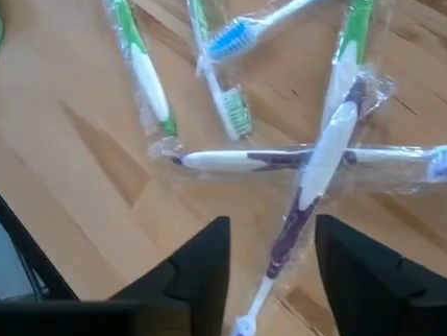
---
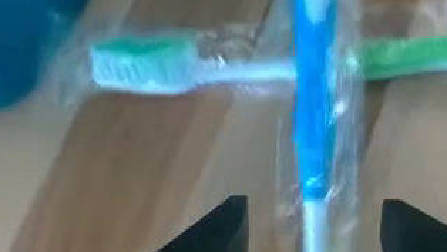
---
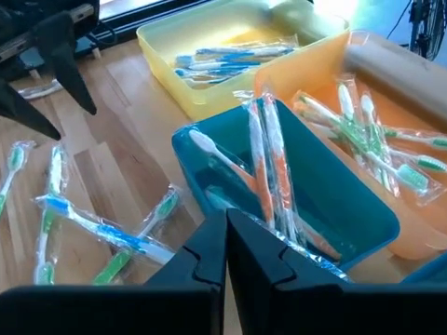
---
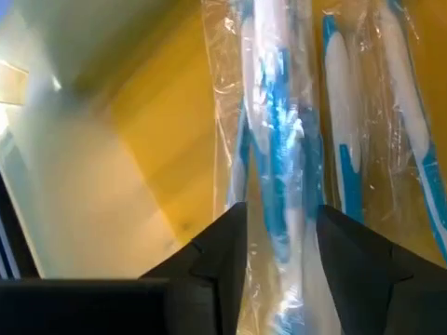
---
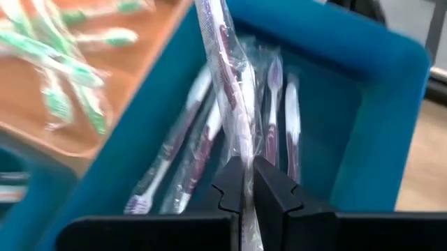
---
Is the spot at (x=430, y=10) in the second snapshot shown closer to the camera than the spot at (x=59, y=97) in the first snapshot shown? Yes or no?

yes

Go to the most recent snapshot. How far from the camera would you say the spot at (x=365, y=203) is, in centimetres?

about 15.9 centimetres

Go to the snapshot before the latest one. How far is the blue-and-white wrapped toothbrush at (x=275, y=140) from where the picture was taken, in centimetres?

about 11.5 centimetres

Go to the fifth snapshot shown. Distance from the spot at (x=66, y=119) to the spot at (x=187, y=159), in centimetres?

about 11.5 centimetres

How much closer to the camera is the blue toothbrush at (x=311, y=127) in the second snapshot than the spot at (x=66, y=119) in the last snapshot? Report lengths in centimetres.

6.9 centimetres

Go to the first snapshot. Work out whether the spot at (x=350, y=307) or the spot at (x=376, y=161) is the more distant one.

the spot at (x=376, y=161)

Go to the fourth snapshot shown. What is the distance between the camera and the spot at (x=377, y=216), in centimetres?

about 11.4 centimetres

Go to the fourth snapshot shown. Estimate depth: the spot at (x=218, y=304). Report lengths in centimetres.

about 6.4 centimetres

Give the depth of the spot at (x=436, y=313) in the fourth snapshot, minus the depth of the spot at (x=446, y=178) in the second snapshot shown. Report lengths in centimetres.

-8.9 centimetres

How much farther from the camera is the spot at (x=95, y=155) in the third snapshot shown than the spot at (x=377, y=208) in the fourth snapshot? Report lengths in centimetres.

25.4 centimetres

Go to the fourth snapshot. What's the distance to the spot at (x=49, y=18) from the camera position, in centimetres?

about 15.2 centimetres

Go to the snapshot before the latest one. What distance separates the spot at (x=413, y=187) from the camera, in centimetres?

about 10.8 centimetres

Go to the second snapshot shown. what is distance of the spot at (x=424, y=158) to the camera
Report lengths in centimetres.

about 13.4 centimetres

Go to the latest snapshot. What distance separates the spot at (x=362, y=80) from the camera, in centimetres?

about 22.2 centimetres

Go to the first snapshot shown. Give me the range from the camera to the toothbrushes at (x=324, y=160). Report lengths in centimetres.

about 16.9 centimetres

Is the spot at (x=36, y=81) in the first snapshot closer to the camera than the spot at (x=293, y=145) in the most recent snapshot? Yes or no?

no

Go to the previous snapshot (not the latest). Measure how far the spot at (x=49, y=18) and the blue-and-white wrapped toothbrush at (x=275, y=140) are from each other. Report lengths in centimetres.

about 12.4 centimetres

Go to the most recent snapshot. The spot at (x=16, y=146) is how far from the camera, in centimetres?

about 14.0 centimetres

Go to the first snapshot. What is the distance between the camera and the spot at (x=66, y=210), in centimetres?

about 29.5 centimetres

